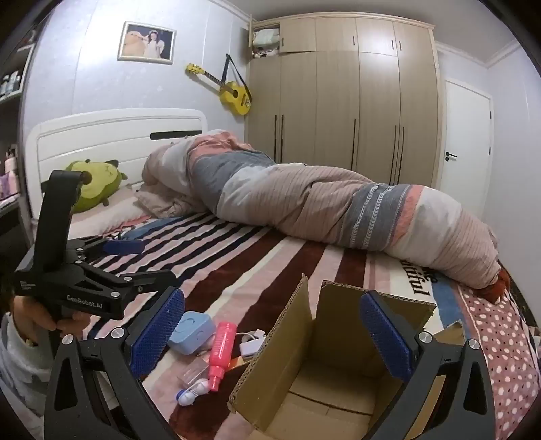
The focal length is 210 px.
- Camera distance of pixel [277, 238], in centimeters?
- The depth is 72.1 cm.
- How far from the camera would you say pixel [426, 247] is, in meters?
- 0.445 m, roughly.
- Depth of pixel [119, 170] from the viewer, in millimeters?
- Around 975 mm.
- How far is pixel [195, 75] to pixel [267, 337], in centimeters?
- My estimate is 202.0 cm.
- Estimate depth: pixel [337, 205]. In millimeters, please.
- About 576 mm.
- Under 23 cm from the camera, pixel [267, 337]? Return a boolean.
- true
